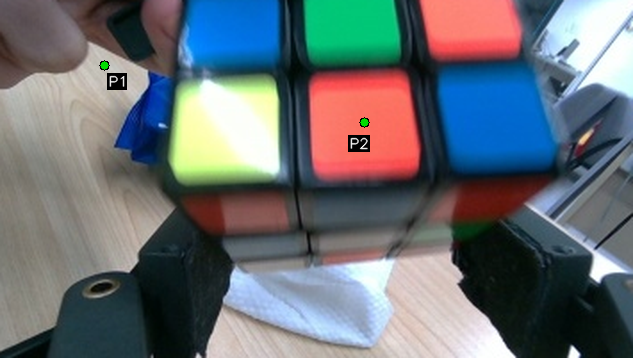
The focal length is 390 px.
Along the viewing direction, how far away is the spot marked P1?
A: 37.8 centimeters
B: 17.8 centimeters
A
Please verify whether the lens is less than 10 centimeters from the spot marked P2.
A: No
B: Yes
B
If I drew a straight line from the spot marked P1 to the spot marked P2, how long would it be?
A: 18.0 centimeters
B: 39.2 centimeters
B
